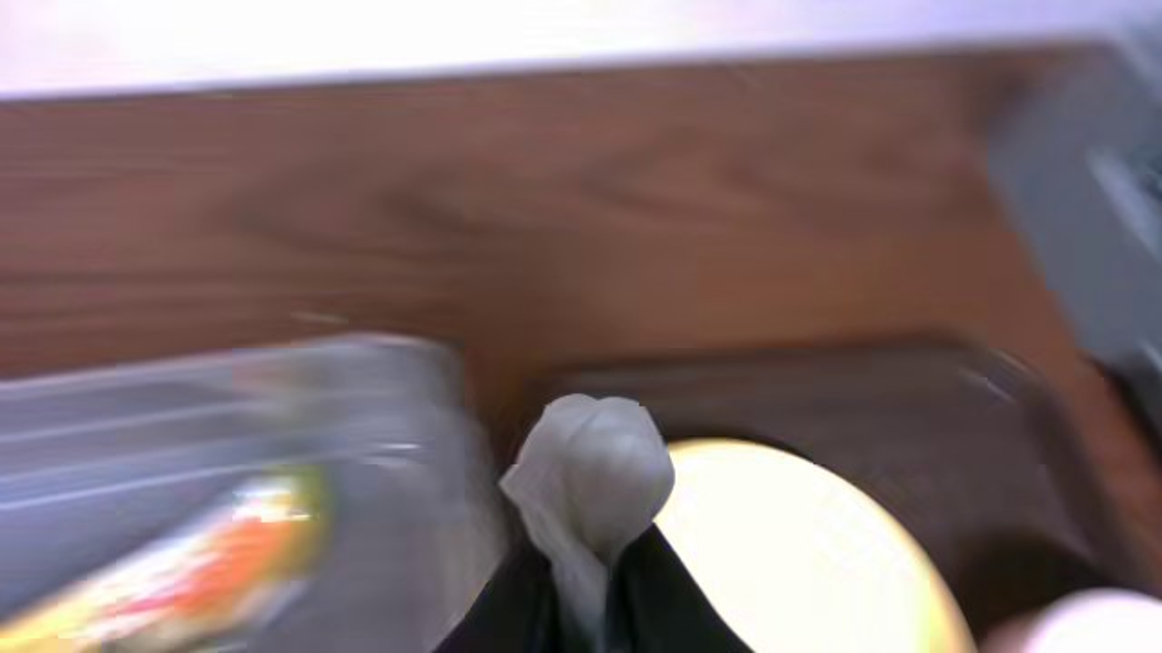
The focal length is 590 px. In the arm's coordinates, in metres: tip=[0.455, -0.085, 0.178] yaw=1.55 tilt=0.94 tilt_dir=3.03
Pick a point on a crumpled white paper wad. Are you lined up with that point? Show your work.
Crumpled white paper wad: at (590, 476)
Where the gripper would land if lowered vertically: (579, 535)
Offset right in the picture ≈ -0.002 m
Offset up in the picture ≈ 0.004 m
Picture right, in the arm's axes = (cos(yaw), sin(yaw)) = (cos(1.55), sin(1.55)) = (0.021, 1.000)
Picture up, in the arm's axes = (-sin(yaw), cos(yaw)) = (-1.000, 0.021)
Move = offset right × picture right + offset up × picture up = -0.002 × (0.021, 1.000) + 0.004 × (-1.000, 0.021) = (-0.004, -0.002) m
New position = tip + move = (0.455, -0.085) + (-0.004, -0.002) = (0.451, -0.087) m
Length of the move = √((-0.004)² + (-0.002)²) = 0.004 m
Lined up (within 0.02 m)? 0.004 < 0.02, so yes
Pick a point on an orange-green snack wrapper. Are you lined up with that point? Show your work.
Orange-green snack wrapper: at (207, 555)
Where the gripper would land if lowered vertically: (579, 535)
Offset right in the picture ≈ -0.136 m
Offset up in the picture ≈ 0.013 m (measured parallel to the ground, though from here the point appears below the landing spot)
Picture right, in the arm's axes = (cos(yaw), sin(yaw)) = (cos(1.55), sin(1.55)) = (0.021, 1.000)
Picture up, in the arm's axes = (-sin(yaw), cos(yaw)) = (-1.000, 0.021)
Move = offset right × picture right + offset up × picture up = -0.136 × (0.021, 1.000) + 0.013 × (-1.000, 0.021) = (-0.016, -0.136) m
New position = tip + move = (0.455, -0.085) + (-0.016, -0.136) = (0.439, -0.221) m
Length of the move = √((-0.016)² + (-0.136)²) = 0.137 m
Lined up (within 0.02 m)? 0.137 ≥ 0.02, so no
